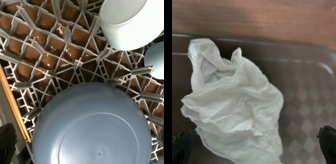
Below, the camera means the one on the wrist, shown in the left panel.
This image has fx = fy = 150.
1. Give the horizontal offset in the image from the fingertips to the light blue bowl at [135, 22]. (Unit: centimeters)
7.2 to the right
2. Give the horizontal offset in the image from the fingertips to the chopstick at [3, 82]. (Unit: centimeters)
16.0 to the left
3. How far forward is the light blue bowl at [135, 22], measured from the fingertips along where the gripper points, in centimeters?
16.2
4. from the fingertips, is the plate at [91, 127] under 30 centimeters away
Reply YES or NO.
YES.
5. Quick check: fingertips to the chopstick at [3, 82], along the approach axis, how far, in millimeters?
183
